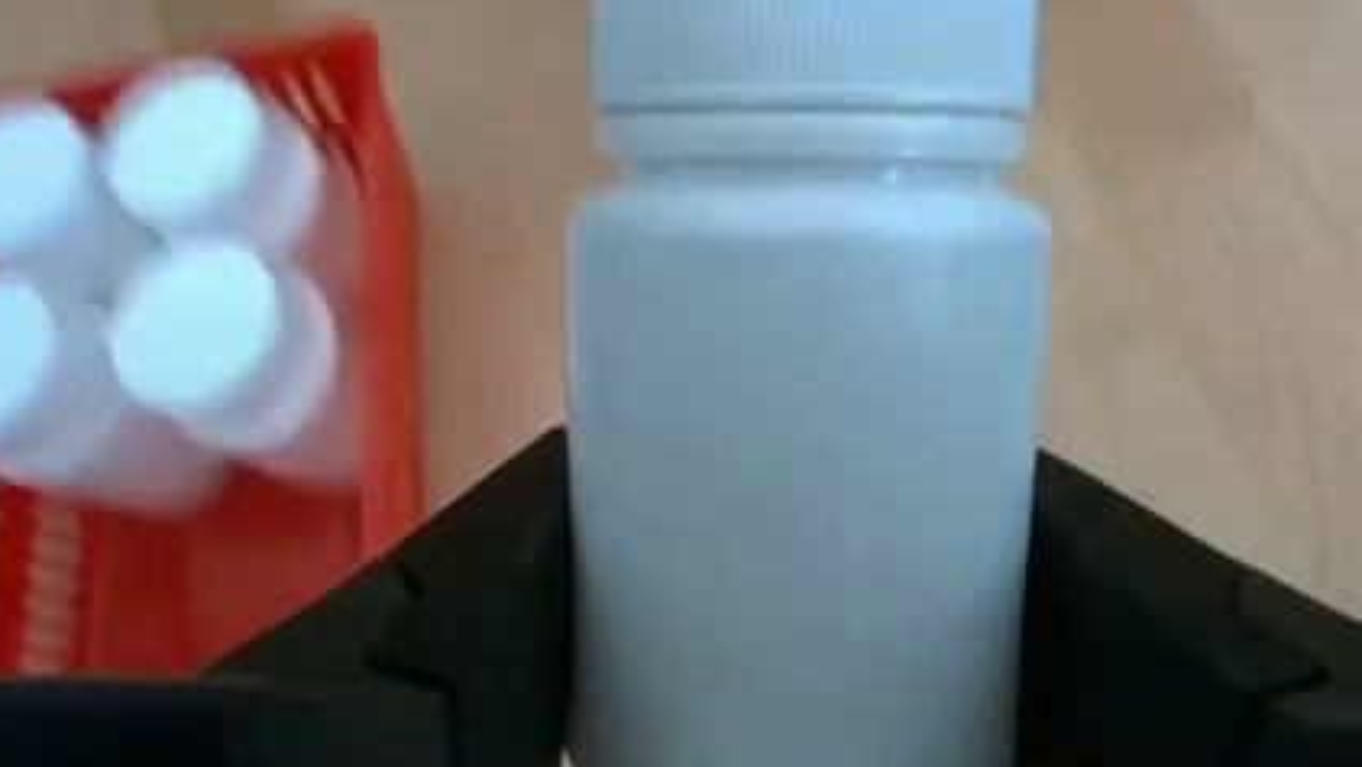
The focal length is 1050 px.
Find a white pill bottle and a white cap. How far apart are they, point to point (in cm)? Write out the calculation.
White pill bottle: at (807, 260), depth ≈ 7.3 cm
White cap: at (778, 1), depth ≈ 7.4 cm
Offset in the image plane ≈ 1.8 cm
Depth offset = 7.4 − 7.3 = 0.1 cm
Straight-line distance = √(offset in the image plane² + depth offset²) = √(1.8² + 0.1²) = 1.8 cm
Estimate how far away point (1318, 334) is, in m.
0.240
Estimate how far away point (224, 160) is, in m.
0.217
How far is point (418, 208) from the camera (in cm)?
28.9
